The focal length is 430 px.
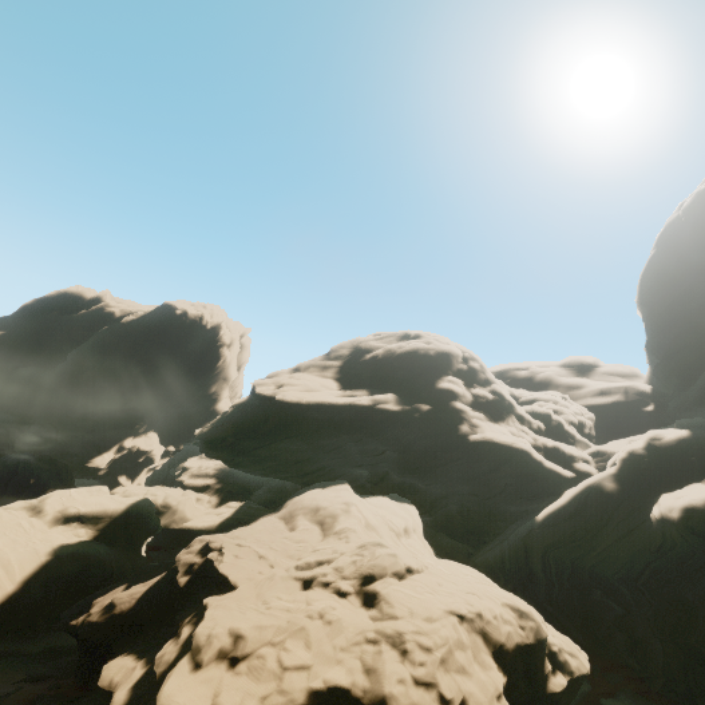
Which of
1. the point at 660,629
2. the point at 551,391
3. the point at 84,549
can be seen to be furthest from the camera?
the point at 551,391

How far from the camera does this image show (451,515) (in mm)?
42732

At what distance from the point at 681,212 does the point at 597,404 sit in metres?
28.6

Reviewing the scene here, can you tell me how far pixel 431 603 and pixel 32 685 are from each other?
17.6 metres

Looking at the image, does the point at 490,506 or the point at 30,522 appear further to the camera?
the point at 490,506

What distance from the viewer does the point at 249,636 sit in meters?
13.9

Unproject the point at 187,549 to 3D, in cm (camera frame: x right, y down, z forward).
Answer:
(-770, 929, 2005)

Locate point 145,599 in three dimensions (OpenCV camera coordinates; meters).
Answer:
(-8.77, 10.55, 18.11)

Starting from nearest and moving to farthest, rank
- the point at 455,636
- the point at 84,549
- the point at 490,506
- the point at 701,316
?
1. the point at 455,636
2. the point at 84,549
3. the point at 490,506
4. the point at 701,316

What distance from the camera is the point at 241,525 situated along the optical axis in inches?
1807

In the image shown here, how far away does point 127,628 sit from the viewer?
1733 cm

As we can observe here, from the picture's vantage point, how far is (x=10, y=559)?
25535 millimetres

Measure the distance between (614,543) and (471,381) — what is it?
19.5 meters

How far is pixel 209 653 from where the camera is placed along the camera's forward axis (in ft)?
43.6

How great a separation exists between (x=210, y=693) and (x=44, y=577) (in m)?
19.8

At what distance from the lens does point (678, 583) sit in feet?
76.1

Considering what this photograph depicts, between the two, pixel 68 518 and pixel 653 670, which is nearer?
pixel 653 670

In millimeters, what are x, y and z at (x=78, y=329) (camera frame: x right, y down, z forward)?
(-41395, -3239, 65746)

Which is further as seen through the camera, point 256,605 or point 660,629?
point 660,629

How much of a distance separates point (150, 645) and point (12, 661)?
1283 cm

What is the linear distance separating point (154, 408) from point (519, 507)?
4931 cm

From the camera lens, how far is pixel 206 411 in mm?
72200

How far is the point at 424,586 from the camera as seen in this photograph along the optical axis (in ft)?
55.8
